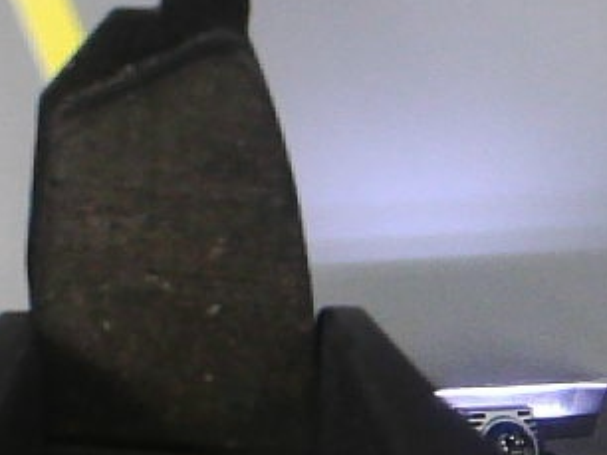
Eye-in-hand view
The point at [399, 92] — depth? -> About 112.3 cm
From the point at [399, 92], how far is the point at [362, 287]? -> About 22.4 cm
Does the point at [68, 28] sit beyond the 60 cm mark from the camera? -> Yep
Does the point at [244, 78] or the point at [362, 287] sit farther from the camera? -> The point at [362, 287]
camera to the point at [554, 326] distance pls -> About 110.9 cm
Distance of the point at [562, 58] from the lens? -> About 114.7 cm
If you stretched a string from the point at [244, 78] straight to the point at [68, 28], how long would it be? -> About 101.6 cm
